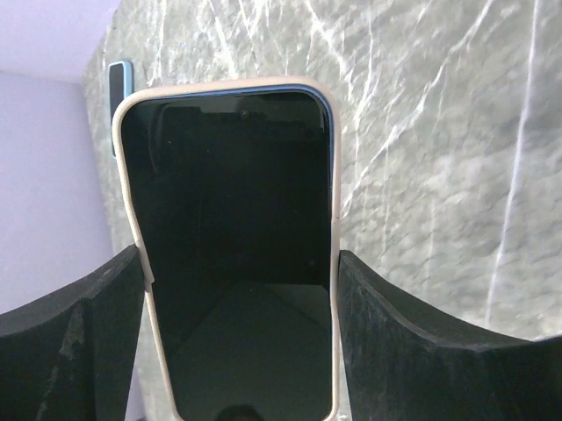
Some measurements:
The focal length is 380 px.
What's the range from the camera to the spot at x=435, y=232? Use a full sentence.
Looking through the camera, the spot at x=435, y=232 is about 9.9 inches away.
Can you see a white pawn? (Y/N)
N
